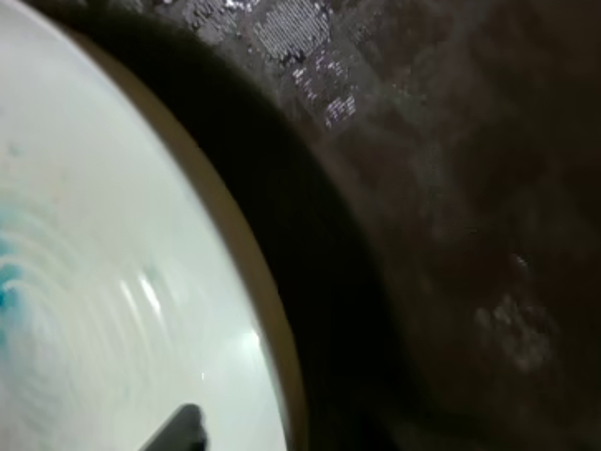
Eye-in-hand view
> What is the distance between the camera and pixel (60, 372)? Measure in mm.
142
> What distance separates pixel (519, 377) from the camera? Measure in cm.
8.9
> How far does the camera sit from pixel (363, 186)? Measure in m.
0.092
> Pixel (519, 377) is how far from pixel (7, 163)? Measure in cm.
11.9
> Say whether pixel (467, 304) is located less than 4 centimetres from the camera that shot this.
no
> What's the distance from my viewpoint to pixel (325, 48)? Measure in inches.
3.5
